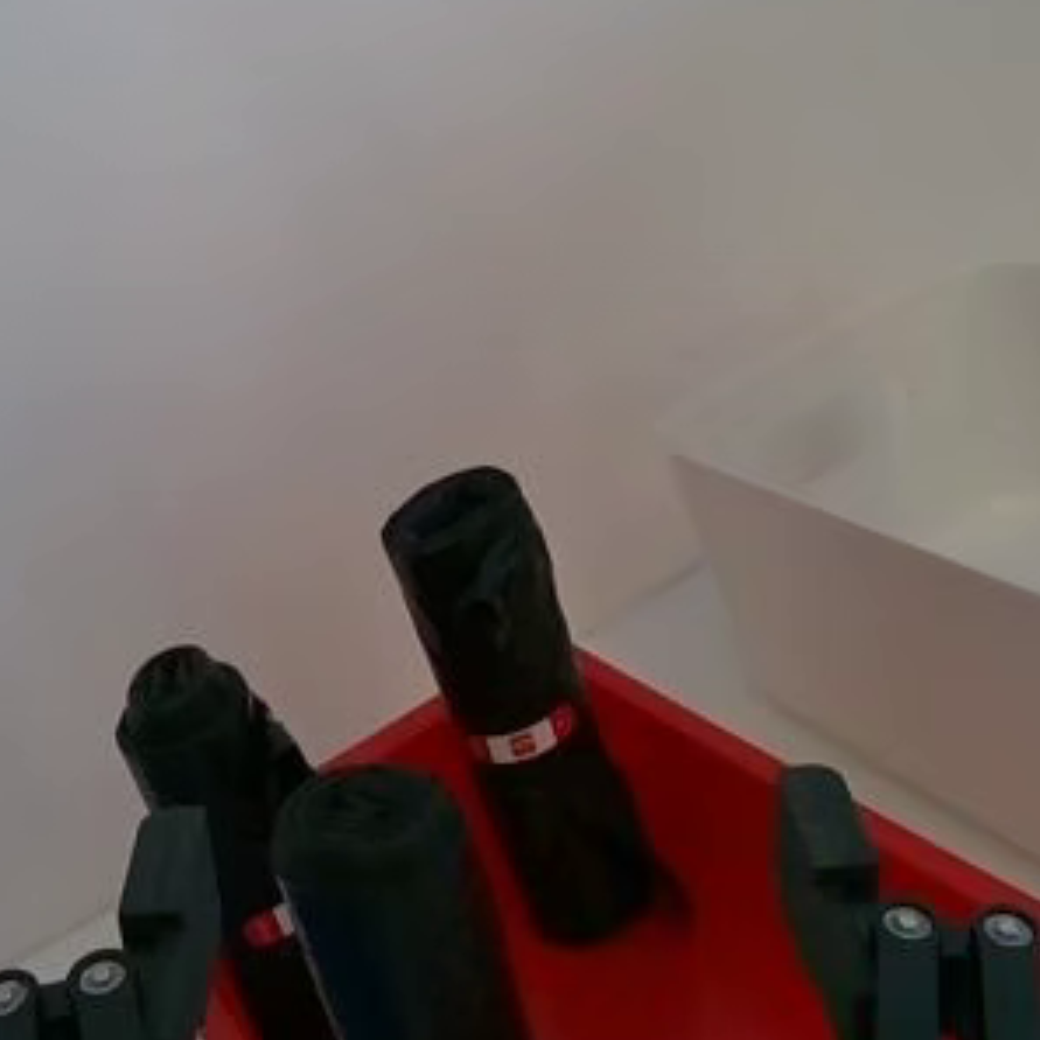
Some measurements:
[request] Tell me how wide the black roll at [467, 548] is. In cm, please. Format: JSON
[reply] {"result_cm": 4.0}
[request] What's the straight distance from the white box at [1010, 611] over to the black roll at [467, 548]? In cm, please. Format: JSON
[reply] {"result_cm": 15.2}
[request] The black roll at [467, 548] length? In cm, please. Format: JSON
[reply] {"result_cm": 15.8}
